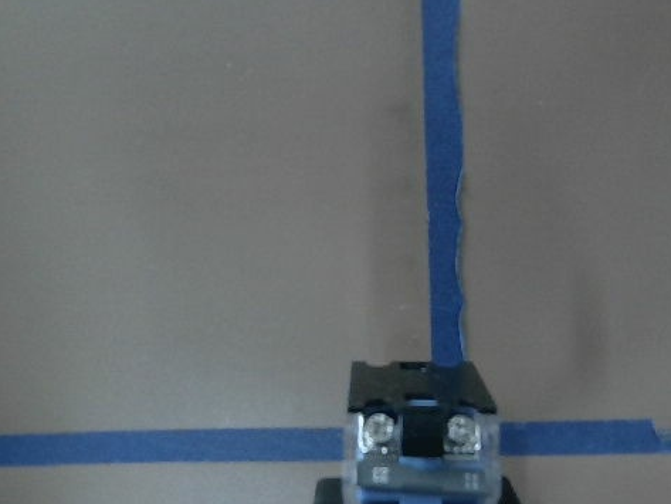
What's the camera depth reading for the spot at pixel [373, 357]? Answer: 18.2 centimeters
Work out how far the spot at pixel [258, 242] is from the spot at pixel [373, 357]. Answer: 4.5 centimeters
I need to know if the spot at pixel [507, 78] is closer than 10 centimeters to the camera. Answer: no
Estimate how far from the lens the spot at pixel [626, 168] is. Answer: 16.9 centimeters
